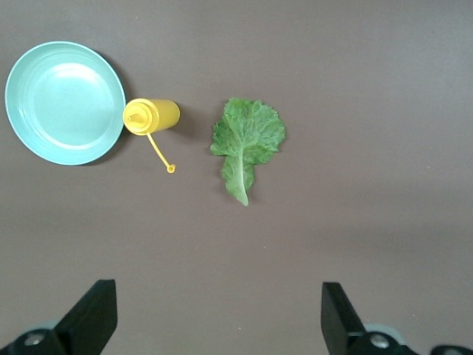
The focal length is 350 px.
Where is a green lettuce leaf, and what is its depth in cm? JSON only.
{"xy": [245, 138], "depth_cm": 57.4}
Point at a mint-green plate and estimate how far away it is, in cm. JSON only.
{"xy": [65, 101], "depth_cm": 58.2}
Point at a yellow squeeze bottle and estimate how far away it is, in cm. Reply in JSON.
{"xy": [151, 117], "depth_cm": 44.2}
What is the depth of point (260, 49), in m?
0.56
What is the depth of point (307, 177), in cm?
60.4
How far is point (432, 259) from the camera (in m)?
0.62
